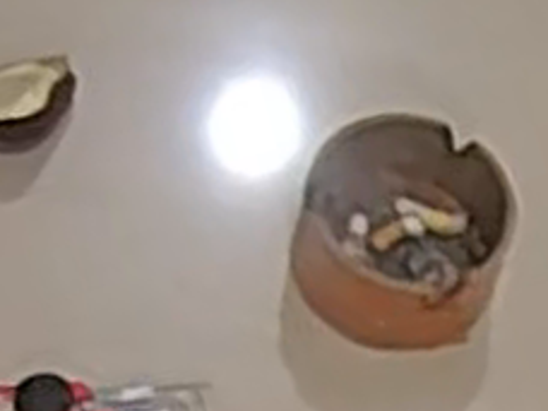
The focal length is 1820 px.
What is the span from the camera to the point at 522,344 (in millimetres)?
731

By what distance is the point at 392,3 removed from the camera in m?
0.788

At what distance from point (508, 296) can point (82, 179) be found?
180 mm

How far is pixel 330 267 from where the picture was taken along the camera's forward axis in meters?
0.711

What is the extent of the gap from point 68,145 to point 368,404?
0.168m

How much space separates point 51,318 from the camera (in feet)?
2.352

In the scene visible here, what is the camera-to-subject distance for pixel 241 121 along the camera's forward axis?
2.475 ft

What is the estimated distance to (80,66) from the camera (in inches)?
30.46

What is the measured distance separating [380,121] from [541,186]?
0.245 feet

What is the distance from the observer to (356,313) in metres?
0.712

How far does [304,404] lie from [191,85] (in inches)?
5.82

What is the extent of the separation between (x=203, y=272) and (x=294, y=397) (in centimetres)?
6.3

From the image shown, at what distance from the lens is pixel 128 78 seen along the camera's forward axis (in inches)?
30.34

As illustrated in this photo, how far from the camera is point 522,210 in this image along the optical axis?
0.740 m

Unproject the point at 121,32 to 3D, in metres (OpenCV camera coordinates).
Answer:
(-0.065, -0.074, 0.777)

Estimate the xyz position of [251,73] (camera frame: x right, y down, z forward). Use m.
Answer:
(-0.010, -0.055, 0.764)

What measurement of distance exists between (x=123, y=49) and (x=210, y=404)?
0.166 meters

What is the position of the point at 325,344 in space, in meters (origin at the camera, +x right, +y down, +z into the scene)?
(0.020, 0.055, 0.718)
